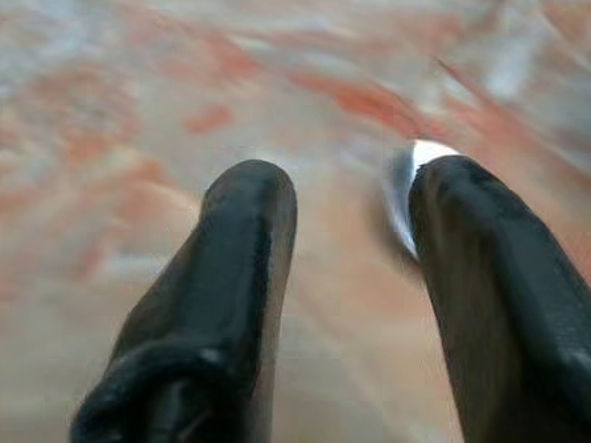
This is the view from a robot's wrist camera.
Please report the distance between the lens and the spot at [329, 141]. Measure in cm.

Approximately 21.7 cm

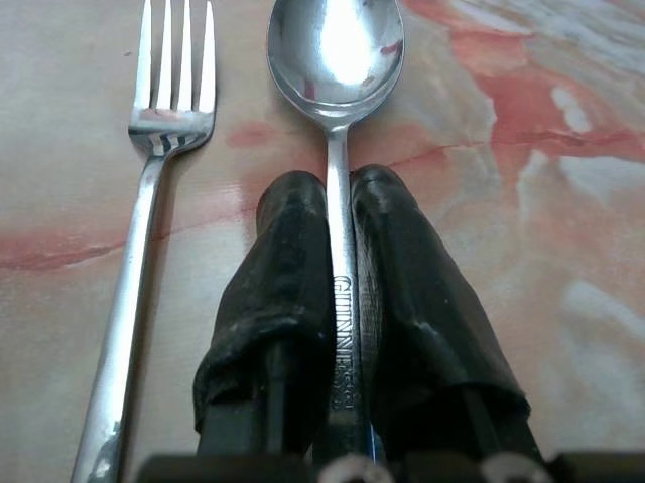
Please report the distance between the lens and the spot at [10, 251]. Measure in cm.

Approximately 8.7 cm

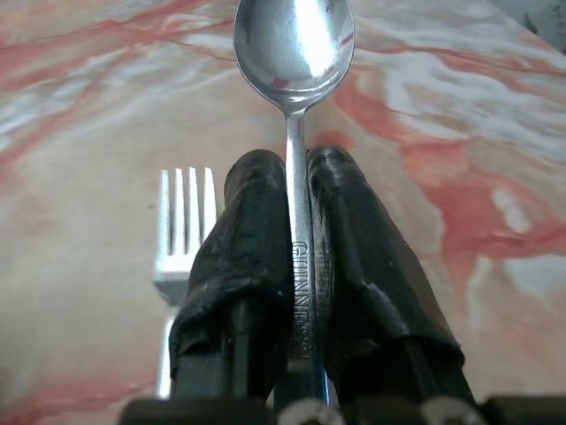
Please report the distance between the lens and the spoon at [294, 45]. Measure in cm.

Approximately 11.3 cm

